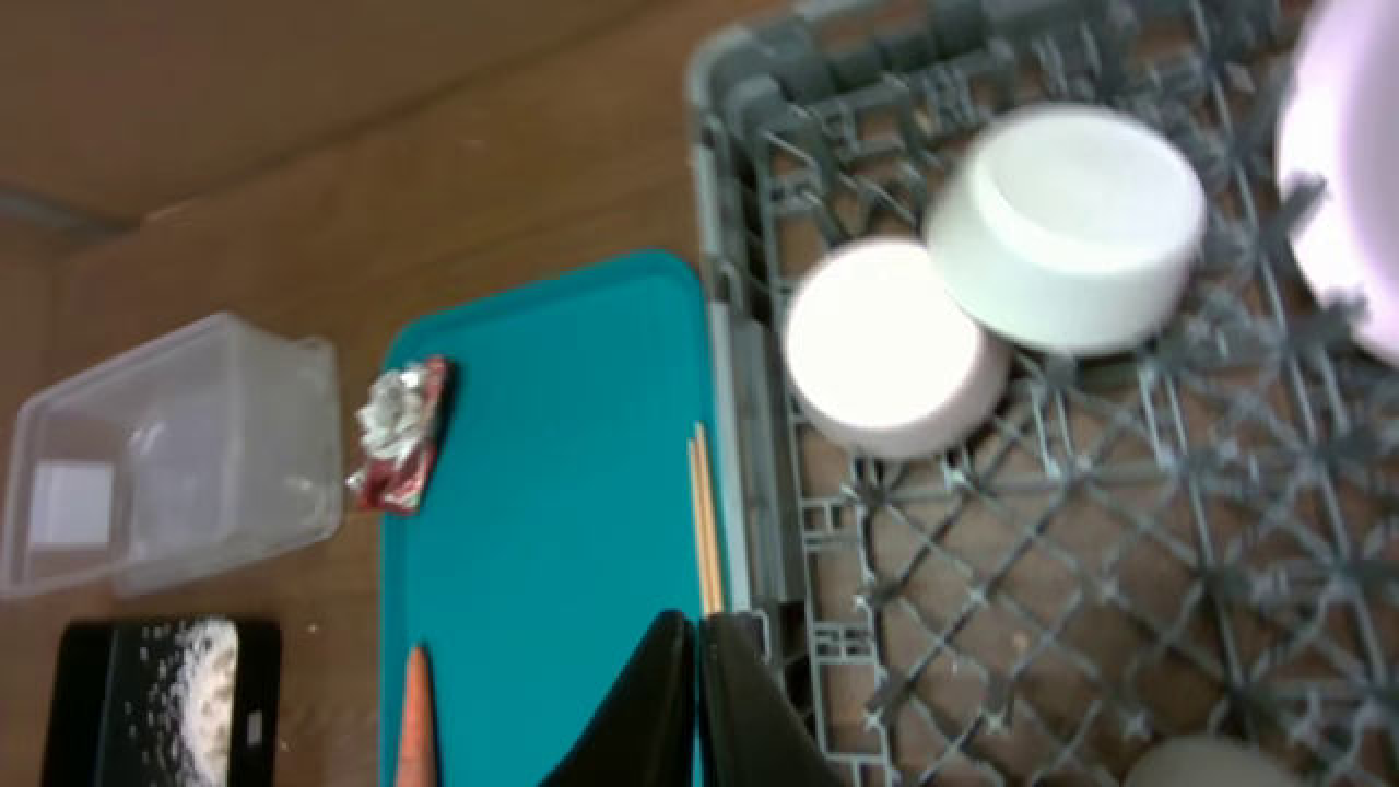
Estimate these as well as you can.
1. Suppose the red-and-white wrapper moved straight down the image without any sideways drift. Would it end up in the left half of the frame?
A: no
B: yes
B
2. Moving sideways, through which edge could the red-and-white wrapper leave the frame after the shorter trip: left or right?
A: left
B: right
A
